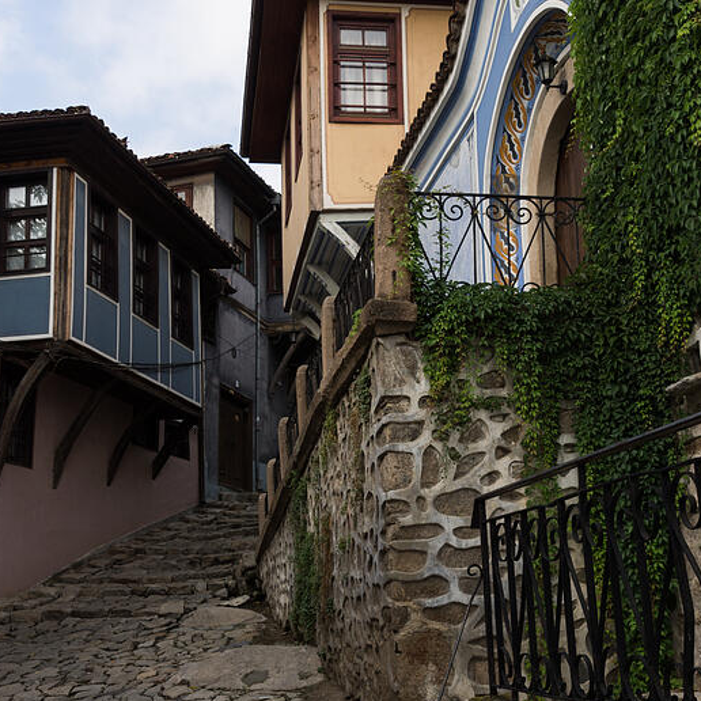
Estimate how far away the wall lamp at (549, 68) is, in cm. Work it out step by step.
Endpoints: (541, 47), (562, 95)
Physical size ≈ 39.9 cm
Size in pixels = √((562 - 541)² + (95 - 47)²) = 52 px
Focal length ≈ 1010 px
Depth = focal length · physical size / size in pixels = 1010 · 39.9 / 52 = 775.0 cm
